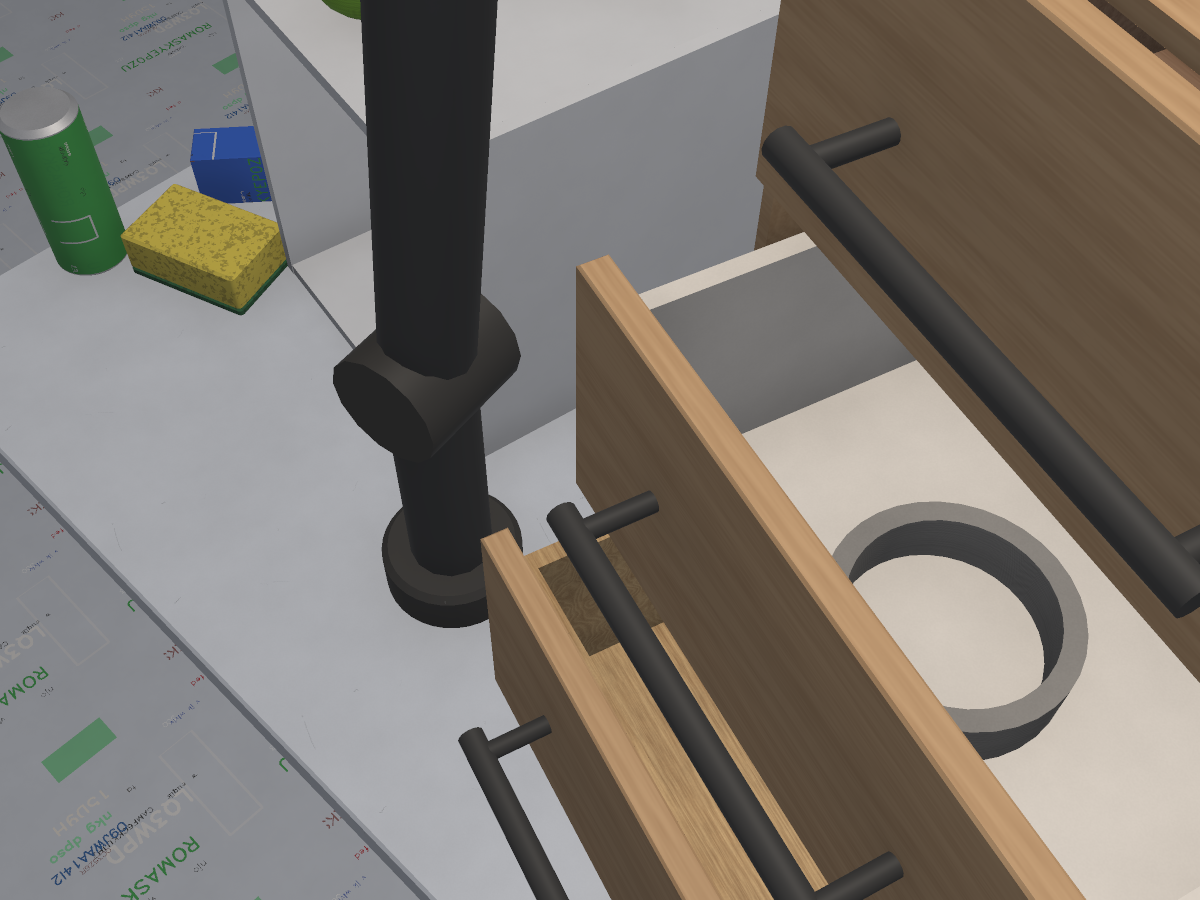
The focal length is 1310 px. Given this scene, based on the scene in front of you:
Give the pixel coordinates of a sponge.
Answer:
(206, 249)

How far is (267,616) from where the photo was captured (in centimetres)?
79.3

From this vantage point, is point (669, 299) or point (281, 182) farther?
point (281, 182)

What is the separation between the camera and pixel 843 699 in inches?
14.11

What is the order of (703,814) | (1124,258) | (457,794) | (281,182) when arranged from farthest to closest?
(281,182) > (457,794) > (703,814) > (1124,258)

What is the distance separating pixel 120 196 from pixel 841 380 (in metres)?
1.690

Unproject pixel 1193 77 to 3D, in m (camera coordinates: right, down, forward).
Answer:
(0.212, -0.133, 0.468)

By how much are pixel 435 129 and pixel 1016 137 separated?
9.68 inches

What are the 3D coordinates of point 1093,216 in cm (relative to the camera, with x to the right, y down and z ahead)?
(11.2, -5.3, 29.8)

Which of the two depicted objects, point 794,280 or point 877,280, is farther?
point 794,280

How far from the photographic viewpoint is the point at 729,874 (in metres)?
0.560

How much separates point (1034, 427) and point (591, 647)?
0.354m

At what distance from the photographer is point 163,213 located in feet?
3.106

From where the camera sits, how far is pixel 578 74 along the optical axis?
703 millimetres

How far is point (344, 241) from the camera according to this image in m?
0.974

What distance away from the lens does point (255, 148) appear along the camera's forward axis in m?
0.980

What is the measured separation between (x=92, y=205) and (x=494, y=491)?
353 mm

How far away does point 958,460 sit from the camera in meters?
0.530
